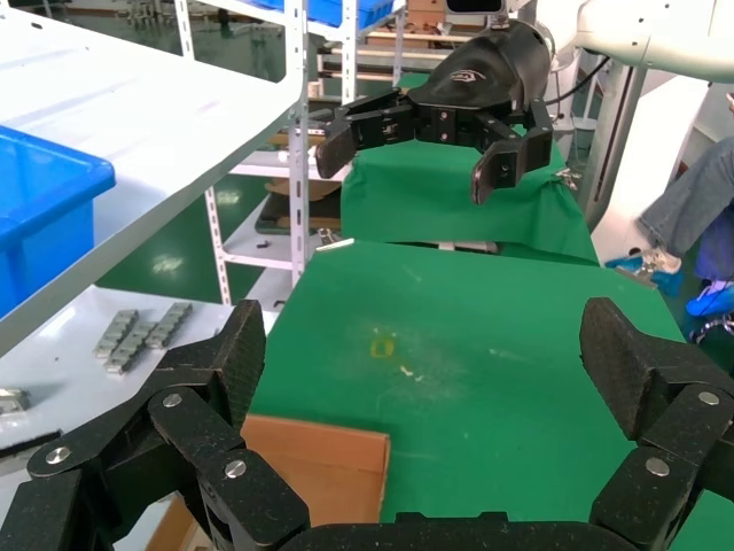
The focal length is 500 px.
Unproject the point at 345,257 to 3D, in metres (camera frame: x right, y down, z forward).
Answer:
(-0.037, -0.031, 0.886)

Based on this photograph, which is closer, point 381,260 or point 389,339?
point 389,339

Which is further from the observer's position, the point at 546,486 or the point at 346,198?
the point at 346,198

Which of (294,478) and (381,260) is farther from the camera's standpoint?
(381,260)

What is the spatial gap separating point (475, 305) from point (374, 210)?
0.685 metres

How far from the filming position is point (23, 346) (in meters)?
0.843

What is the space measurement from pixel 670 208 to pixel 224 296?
1.675 m

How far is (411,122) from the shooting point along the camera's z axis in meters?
0.357

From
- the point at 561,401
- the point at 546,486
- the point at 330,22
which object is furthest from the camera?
the point at 330,22

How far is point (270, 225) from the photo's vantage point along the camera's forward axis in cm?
195.6

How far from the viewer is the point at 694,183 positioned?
5.504 ft

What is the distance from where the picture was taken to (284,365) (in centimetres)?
65.9

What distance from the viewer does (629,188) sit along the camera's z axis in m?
1.787

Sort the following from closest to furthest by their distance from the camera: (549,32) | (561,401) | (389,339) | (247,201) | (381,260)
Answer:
(549,32)
(561,401)
(389,339)
(381,260)
(247,201)

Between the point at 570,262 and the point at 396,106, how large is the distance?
1097 millimetres

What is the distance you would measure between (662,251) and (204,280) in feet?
6.219

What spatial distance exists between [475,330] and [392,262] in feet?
0.699

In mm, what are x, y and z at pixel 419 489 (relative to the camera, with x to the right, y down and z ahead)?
(54, 222, 511)

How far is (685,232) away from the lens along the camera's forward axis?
1.757 meters

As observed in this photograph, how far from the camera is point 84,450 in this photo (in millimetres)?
96

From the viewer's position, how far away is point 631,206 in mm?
1819

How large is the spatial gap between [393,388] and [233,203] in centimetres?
248.8

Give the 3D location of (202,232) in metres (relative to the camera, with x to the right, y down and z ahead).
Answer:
(-0.851, -0.223, 2.624)
